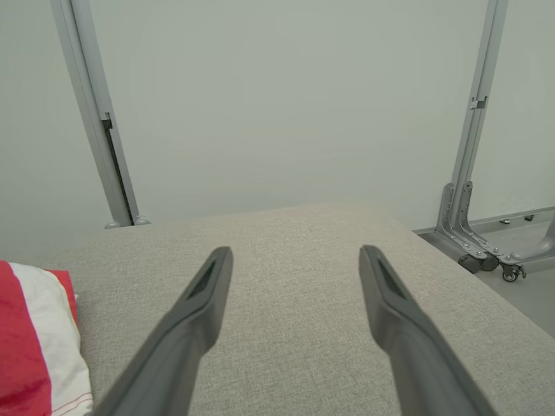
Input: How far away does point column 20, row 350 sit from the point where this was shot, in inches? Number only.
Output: 8.7
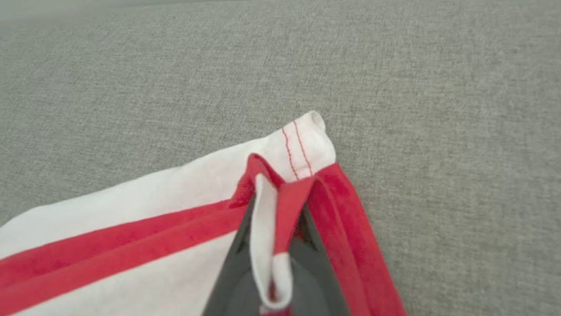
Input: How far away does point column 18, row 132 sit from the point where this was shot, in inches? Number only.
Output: 7.7
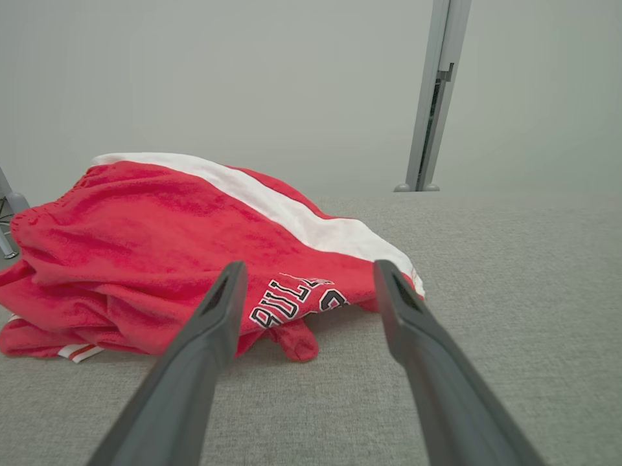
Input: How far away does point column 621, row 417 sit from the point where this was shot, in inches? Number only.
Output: 6.6
